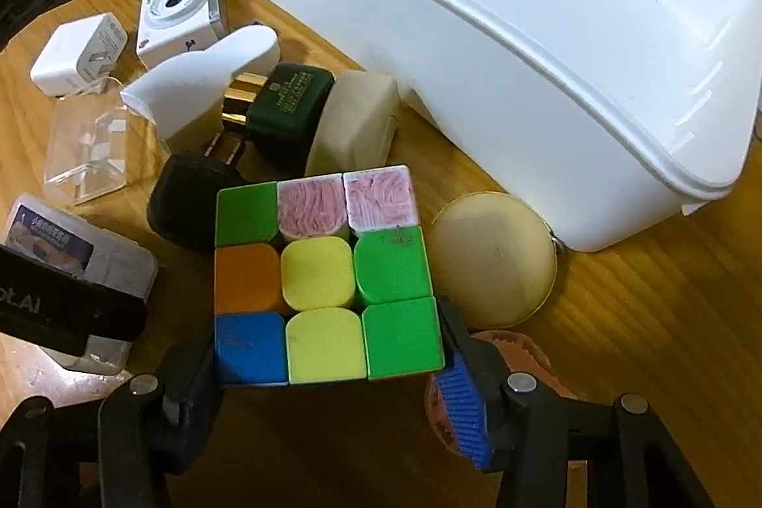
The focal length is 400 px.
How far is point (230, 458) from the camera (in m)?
0.130
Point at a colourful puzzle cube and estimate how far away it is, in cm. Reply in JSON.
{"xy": [321, 275], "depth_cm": 9.6}
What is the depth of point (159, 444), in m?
0.061
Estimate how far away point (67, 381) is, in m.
0.148
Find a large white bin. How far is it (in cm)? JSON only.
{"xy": [523, 15], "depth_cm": 20.0}
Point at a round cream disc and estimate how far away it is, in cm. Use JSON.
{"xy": [491, 254], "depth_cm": 13.5}
